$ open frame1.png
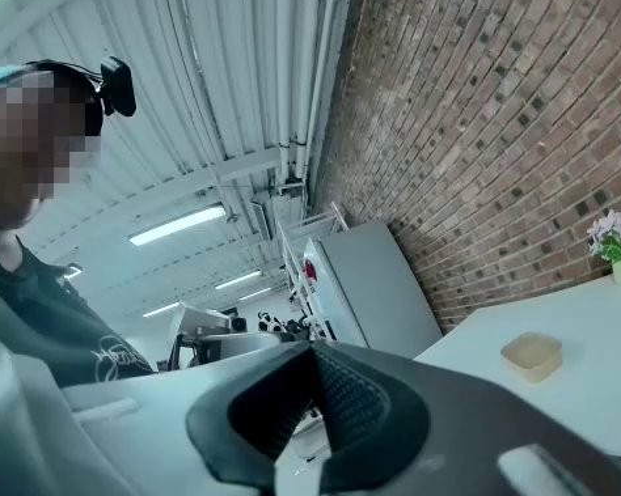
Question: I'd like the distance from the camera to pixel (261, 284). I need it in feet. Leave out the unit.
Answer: 13.9

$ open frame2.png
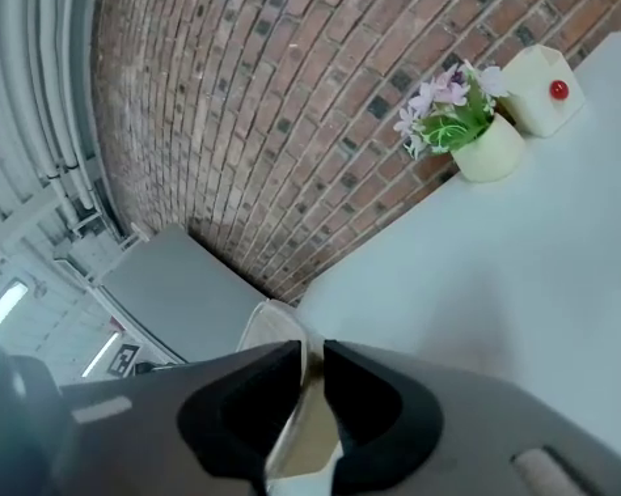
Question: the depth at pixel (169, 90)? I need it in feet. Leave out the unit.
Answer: 1.6

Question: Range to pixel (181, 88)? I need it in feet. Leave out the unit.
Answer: 1.5

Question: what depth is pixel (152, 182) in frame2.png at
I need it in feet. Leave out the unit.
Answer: 2.9

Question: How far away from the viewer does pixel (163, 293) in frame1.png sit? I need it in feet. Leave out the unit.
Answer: 12.3

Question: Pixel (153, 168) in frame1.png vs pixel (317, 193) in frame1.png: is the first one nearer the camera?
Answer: yep

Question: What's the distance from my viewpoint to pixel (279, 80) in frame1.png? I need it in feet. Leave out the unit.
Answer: 3.4

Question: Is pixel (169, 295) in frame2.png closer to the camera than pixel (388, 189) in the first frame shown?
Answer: yep

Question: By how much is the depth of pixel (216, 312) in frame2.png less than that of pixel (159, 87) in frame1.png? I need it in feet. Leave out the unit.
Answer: 0.6

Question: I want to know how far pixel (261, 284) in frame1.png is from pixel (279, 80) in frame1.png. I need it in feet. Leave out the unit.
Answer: 12.5

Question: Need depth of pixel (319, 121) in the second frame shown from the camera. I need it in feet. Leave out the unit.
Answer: 1.4

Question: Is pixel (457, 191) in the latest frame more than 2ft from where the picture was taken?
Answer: nope

